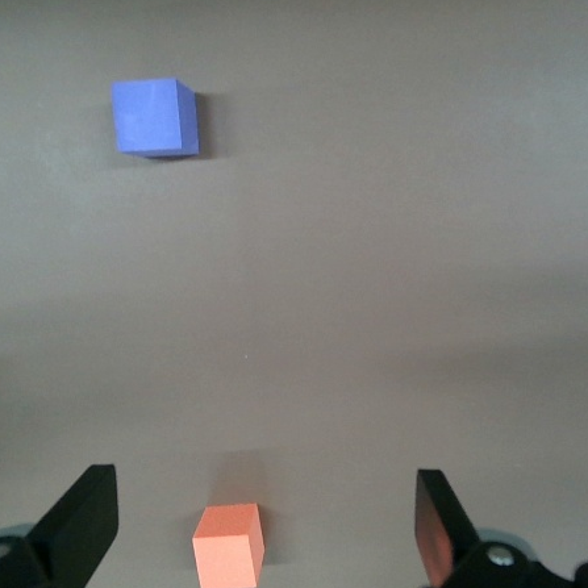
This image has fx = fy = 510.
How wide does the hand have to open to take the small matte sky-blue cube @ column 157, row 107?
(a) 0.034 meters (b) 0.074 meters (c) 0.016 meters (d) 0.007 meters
(b)
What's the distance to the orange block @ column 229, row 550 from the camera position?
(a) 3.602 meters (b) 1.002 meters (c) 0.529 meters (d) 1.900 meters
(c)
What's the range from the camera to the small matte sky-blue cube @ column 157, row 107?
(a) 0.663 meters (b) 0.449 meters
(b)
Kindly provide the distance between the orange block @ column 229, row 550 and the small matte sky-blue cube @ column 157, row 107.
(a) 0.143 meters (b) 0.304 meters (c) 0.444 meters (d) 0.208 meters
(c)
